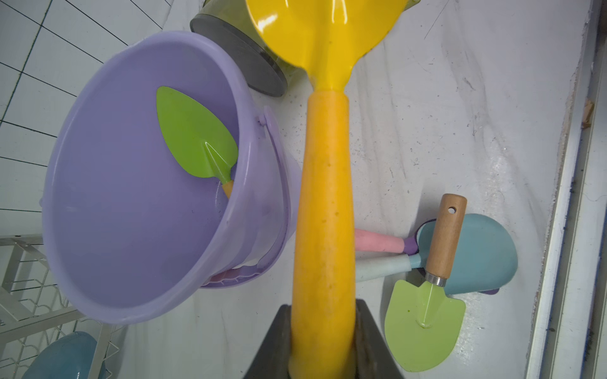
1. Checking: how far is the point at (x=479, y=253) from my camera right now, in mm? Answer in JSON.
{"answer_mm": 215}
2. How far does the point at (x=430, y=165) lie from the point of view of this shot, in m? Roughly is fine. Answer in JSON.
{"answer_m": 0.26}
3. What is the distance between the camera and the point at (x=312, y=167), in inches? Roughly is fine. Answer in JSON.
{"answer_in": 3}
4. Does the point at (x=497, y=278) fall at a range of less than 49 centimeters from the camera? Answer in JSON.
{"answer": true}
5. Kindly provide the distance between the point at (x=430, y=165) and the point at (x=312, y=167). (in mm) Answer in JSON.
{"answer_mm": 235}
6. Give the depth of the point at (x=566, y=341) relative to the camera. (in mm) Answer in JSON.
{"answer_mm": 208}
